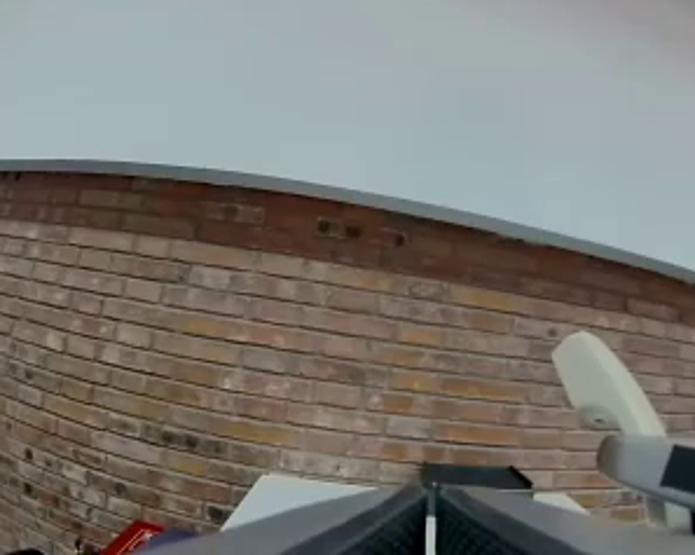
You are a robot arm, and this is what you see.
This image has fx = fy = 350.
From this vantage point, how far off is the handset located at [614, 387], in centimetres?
Around 15.5 cm.
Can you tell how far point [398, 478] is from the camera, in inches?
Looks like 31.3 in.
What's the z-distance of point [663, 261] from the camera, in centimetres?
Estimated at 70.2 cm.
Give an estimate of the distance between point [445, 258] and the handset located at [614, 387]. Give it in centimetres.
It's about 74.9 cm.
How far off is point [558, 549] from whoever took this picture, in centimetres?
It's 5.2 cm away.
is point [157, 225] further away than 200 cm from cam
no
